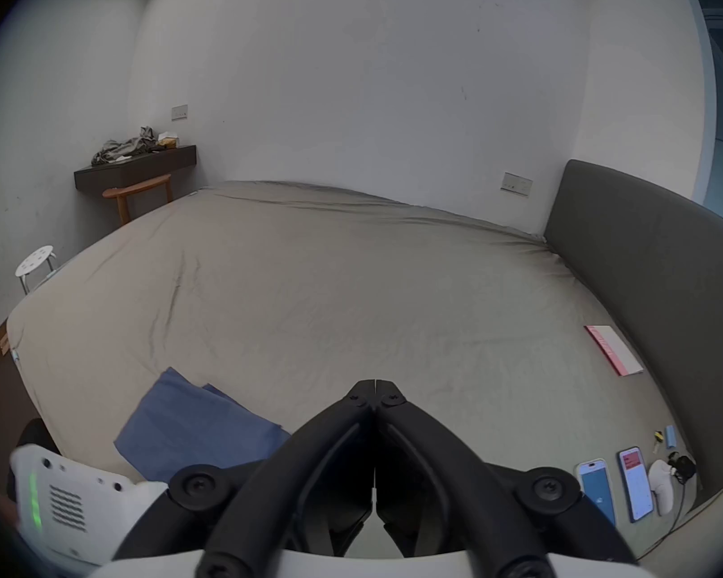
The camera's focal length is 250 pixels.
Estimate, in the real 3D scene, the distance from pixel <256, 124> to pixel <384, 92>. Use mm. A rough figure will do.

747

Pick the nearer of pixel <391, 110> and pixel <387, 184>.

pixel <391, 110>

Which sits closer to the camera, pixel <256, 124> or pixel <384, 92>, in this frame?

pixel <384, 92>

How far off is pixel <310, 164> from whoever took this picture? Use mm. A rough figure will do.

1282

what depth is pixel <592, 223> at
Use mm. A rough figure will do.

761

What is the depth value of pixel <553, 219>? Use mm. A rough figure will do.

1075

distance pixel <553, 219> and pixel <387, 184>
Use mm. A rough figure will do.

942

